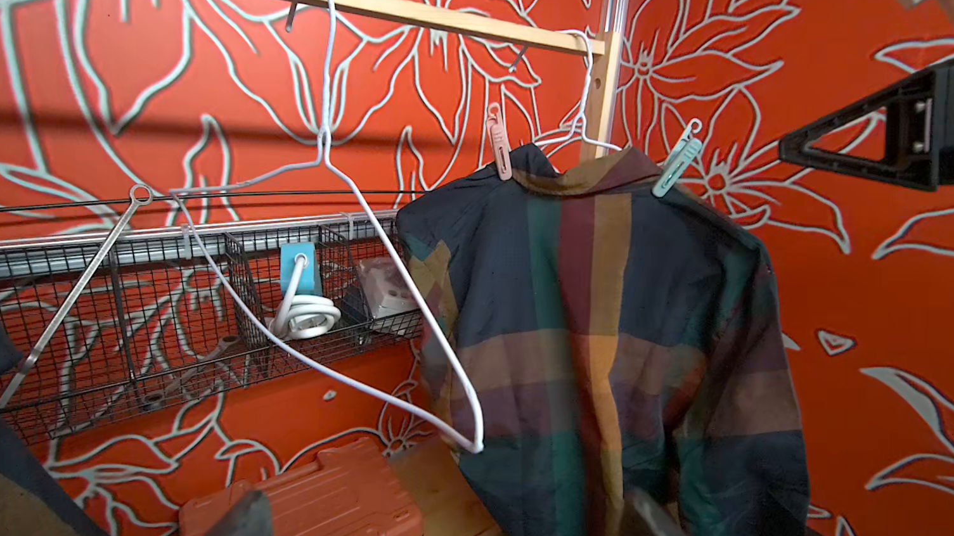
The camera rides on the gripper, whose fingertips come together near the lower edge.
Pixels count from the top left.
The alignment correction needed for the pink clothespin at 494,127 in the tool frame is 4.4 cm to the right and 1.7 cm up.
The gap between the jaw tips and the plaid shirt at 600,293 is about 35.8 cm.
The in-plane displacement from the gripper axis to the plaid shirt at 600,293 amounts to 14.9 cm to the right and 12.1 cm down.
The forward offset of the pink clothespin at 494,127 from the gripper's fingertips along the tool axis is 36.0 cm.
